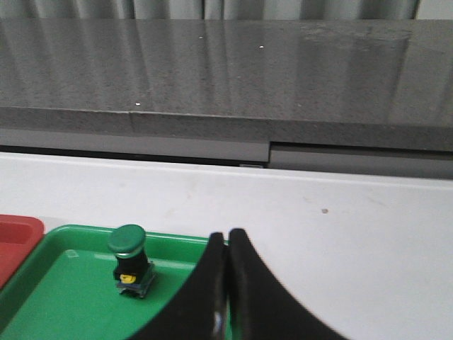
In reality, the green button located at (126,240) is 36 mm wide.
